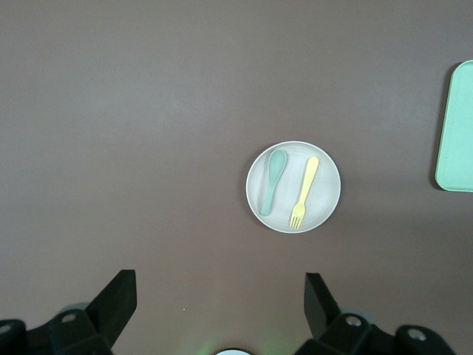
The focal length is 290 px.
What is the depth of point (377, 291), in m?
0.656
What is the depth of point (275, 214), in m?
0.638
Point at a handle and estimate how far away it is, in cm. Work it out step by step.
Position in the image: (312, 163)
Edges: (299, 203), (314, 157)
Size in pixels = √((314 - 299)² + (203 - 157)²) = 48 px
True size ≈ 10.3 cm
Distance = focal length × true size / size in pixels = 290 × 10.3 / 48 = 62.2 cm
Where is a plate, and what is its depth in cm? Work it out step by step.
Position in the image: (324, 194)
Edges: (246, 187), (340, 187)
Size in pixels = 340 - 246 = 94 px
True size ≈ 20.3 cm
Distance = focal length × true size / size in pixels = 290 × 20.3 / 94 = 62.6 cm
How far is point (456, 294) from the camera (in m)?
0.649
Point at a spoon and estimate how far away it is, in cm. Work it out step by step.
Position in the image: (278, 158)
Edges: (269, 213), (279, 149)
Size in pixels = √((279 - 269)² + (213 - 149)²) = 65 px
True size ≈ 14.2 cm
Distance = focal length × true size / size in pixels = 290 × 14.2 / 65 = 63.4 cm
